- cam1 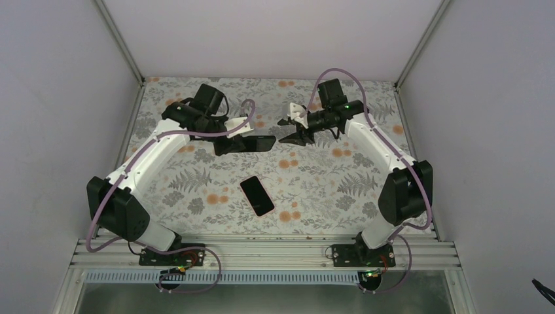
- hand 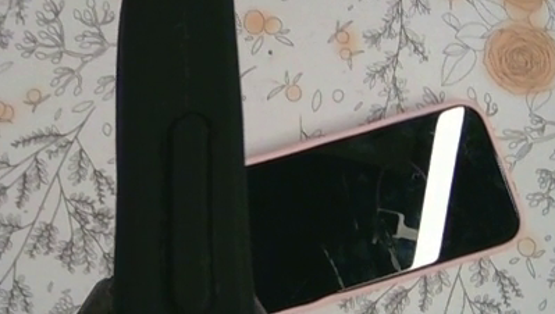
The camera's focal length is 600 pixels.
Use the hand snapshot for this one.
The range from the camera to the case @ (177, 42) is 6.0 cm.
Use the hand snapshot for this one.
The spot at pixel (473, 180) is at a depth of 31.6 cm.
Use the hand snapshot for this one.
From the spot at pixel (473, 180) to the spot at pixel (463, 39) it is 7.5 cm.
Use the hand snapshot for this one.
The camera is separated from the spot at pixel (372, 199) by 30.6 cm.
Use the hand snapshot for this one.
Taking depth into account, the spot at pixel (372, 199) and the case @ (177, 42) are 25.4 cm apart.
